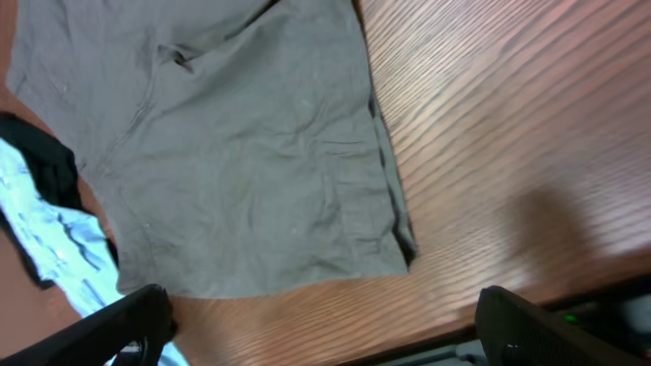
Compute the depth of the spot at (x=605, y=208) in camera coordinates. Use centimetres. 24.2 centimetres.
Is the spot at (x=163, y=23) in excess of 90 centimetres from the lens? No.
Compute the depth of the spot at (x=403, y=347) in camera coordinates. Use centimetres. 36.7 centimetres.
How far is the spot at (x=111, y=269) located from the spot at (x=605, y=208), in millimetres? 684 millimetres.
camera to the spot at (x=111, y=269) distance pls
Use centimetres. 57.5 centimetres.
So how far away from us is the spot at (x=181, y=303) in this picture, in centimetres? 54.3 centimetres.
